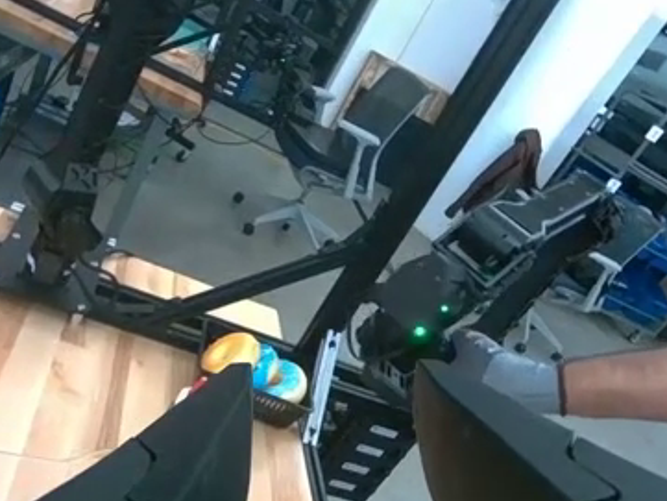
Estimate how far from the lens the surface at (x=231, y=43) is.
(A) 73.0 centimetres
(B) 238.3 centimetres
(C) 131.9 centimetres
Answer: B
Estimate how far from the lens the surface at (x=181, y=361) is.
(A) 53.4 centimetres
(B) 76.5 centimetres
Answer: B
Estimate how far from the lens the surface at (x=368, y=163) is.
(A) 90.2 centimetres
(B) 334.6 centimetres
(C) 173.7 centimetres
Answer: B
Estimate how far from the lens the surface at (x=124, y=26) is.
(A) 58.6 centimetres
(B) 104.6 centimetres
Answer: A
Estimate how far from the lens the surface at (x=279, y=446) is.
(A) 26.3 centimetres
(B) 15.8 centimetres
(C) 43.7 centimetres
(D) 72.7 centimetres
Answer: D
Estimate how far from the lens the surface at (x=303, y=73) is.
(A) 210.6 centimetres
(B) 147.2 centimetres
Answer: A
